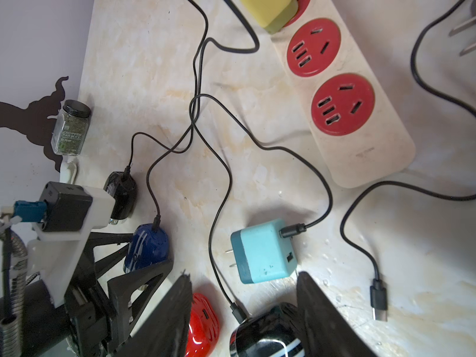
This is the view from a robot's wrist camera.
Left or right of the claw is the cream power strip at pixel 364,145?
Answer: right
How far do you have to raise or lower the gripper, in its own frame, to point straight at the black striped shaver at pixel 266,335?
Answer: down by 0.084m
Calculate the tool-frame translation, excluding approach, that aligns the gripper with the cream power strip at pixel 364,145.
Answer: right by 0.073m, then up by 0.047m
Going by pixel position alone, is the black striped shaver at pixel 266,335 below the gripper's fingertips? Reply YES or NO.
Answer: YES
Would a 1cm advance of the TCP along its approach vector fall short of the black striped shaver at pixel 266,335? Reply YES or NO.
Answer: YES
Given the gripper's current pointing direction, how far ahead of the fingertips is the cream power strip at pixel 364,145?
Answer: 0.054m
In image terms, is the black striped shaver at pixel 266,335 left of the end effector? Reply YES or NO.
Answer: NO
